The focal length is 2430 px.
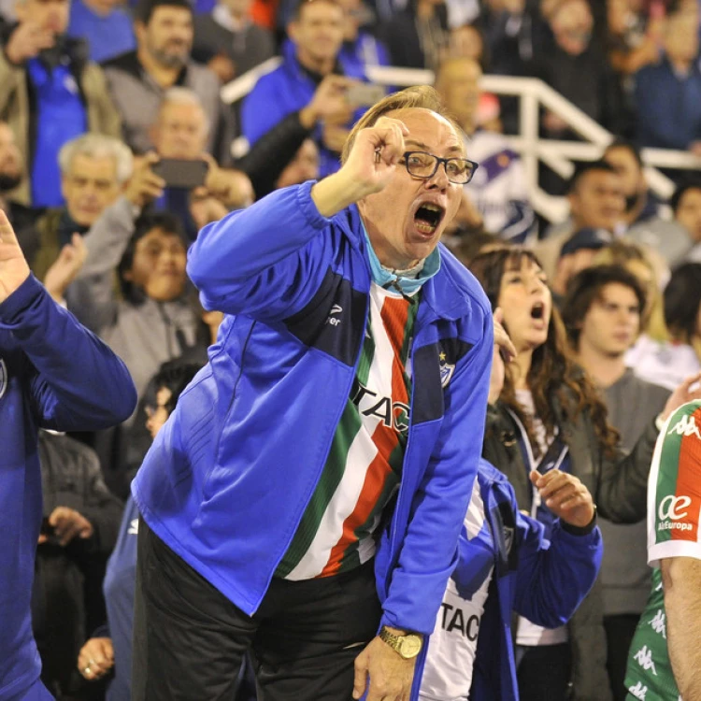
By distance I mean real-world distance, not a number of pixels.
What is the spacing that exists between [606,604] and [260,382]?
358 cm

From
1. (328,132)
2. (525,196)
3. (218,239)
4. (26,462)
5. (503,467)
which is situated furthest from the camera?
(525,196)

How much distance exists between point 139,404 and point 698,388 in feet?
9.44

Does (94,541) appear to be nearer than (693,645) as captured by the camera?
No

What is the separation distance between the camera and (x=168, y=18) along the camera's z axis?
42.3 ft

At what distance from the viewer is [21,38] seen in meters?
11.6

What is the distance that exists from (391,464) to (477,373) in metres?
0.31

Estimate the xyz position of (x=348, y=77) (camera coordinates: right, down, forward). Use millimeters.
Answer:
(-13, -1493, 13297)

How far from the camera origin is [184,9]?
1301 centimetres

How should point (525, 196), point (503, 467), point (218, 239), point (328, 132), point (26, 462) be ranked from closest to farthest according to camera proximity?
point (218, 239)
point (26, 462)
point (503, 467)
point (328, 132)
point (525, 196)

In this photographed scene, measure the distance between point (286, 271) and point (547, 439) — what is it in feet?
9.85

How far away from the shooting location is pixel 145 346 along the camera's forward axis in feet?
32.1

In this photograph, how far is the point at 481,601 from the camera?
6141mm

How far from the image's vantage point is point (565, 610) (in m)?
6.39

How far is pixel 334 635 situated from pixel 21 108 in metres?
6.91

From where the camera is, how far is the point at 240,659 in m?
5.04

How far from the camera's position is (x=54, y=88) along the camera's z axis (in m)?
11.9

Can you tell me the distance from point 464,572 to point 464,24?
10099 millimetres

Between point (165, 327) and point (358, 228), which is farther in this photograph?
point (165, 327)

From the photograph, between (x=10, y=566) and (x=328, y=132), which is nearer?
(x=10, y=566)

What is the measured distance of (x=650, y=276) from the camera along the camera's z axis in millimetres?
11414

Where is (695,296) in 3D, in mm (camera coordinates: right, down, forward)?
(1459, -227, 10289)

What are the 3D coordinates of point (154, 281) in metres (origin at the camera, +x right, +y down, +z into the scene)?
(-0.82, -0.29, 10.17)
